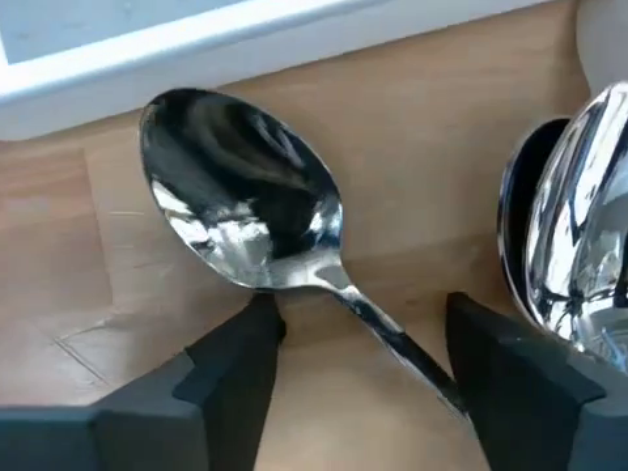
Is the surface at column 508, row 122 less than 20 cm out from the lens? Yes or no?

yes

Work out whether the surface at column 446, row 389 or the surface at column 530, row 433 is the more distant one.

surface at column 446, row 389

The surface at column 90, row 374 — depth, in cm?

10.9

